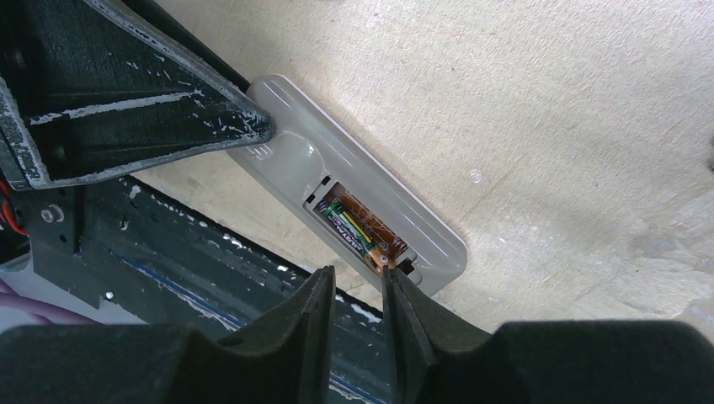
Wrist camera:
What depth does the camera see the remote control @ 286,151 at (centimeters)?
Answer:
17.6 cm.
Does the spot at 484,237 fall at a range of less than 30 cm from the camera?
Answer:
Yes.
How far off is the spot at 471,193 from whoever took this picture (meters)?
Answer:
0.171 m.
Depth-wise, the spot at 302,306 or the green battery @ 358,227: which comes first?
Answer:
The spot at 302,306.
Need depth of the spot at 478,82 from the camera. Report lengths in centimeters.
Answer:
15.3 cm.
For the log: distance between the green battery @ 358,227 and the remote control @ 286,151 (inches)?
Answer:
2.0 in.
